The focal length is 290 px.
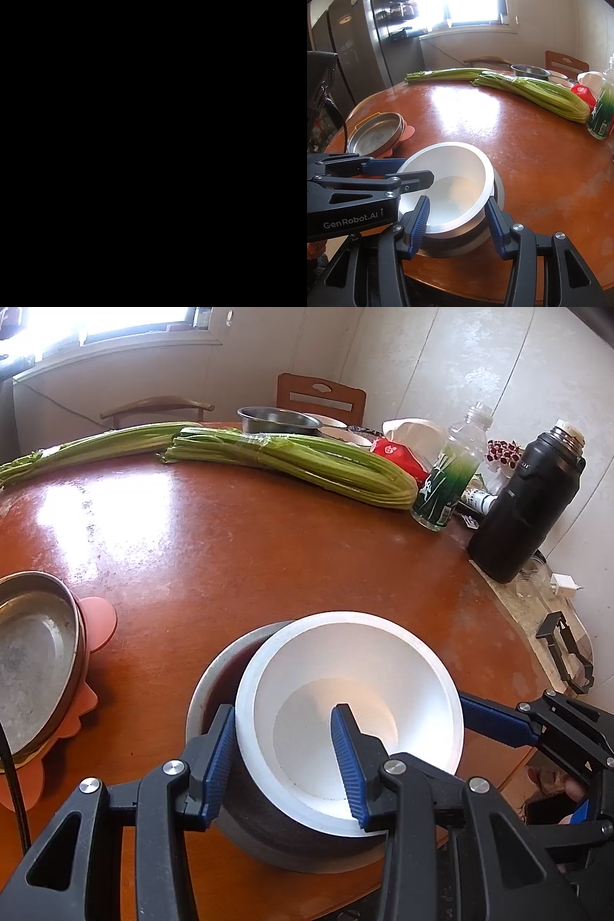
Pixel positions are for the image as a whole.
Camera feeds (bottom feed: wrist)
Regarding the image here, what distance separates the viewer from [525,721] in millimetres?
105

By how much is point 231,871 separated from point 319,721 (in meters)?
0.107

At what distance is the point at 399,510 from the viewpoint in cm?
43.9

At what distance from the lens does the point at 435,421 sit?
0.809 meters

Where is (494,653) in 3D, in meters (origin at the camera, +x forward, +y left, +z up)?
(0.288, -0.222, -0.041)

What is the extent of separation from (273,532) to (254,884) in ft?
1.037

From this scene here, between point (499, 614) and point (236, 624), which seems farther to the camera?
point (499, 614)

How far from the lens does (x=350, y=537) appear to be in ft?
1.131

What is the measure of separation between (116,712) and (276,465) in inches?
15.00

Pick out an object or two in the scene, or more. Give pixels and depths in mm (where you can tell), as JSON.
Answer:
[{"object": "white bowl", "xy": [357, 706]}, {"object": "black flask", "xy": [526, 504]}, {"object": "steel pan", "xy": [11, 656]}, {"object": "grey bowl", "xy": [214, 685], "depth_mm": 140}]

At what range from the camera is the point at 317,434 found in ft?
1.544

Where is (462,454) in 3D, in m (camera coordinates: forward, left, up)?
(0.330, -0.227, 0.234)

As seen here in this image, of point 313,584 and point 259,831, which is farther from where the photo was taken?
point 313,584

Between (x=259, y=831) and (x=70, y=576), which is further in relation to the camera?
(x=70, y=576)

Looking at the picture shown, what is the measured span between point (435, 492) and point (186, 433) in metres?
0.404

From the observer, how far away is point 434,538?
415 mm

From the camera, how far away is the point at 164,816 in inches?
2.02

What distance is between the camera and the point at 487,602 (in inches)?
13.81
